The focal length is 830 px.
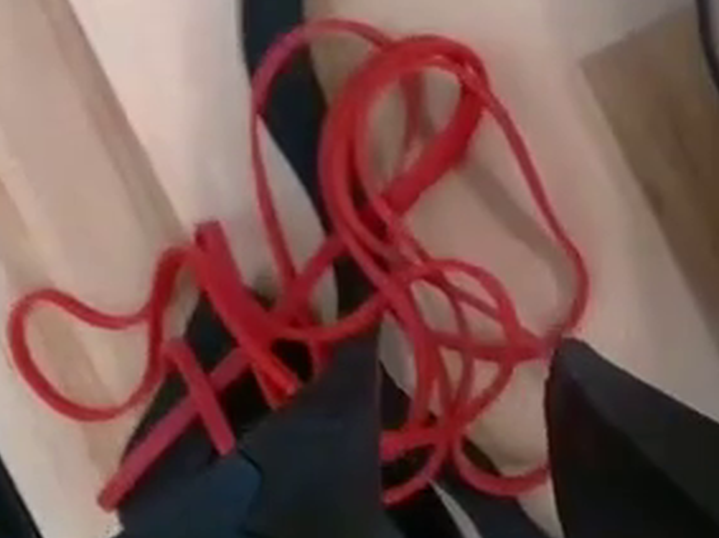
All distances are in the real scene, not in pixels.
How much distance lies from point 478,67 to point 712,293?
0.167ft

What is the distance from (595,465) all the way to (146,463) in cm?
9.1

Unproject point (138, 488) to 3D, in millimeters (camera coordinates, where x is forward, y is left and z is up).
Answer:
(154, 40, -40)

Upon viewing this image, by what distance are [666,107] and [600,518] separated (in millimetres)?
66

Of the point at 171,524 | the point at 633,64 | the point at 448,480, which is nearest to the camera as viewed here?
the point at 171,524

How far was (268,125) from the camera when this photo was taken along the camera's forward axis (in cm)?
14.0

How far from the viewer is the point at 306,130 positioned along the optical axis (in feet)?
0.462

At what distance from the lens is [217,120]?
161 millimetres

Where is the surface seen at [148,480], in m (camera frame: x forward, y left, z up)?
(0.153, 0.038, -0.038)

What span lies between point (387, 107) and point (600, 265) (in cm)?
4.4

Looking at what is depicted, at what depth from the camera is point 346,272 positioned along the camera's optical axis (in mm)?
140

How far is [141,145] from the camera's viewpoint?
17.2cm

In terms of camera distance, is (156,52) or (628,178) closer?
(628,178)

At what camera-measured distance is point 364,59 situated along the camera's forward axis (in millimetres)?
138

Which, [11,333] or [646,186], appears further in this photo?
[11,333]

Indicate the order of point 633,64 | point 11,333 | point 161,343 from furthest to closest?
point 11,333, point 161,343, point 633,64

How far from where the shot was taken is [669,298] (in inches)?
5.09

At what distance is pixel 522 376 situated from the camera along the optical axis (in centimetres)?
14.3

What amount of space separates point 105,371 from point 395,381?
0.082 metres

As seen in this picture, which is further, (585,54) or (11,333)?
(11,333)

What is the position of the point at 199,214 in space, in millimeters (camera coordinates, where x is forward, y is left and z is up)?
(170, 32, 11)

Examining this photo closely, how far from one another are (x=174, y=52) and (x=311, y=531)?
12.2 cm

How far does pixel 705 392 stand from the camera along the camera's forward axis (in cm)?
13.1
